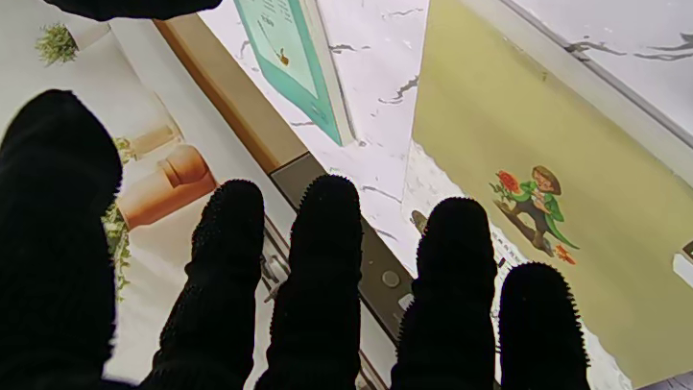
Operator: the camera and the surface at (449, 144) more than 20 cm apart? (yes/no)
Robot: yes
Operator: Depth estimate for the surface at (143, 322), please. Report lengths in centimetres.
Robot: ~61.3 cm
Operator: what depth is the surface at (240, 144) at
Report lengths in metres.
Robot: ~0.738 m
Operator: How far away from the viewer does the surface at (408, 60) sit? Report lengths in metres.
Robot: ~0.253 m
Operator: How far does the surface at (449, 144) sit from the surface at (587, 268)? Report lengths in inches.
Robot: ~3.0 in
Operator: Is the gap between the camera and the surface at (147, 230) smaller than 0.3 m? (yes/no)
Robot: no
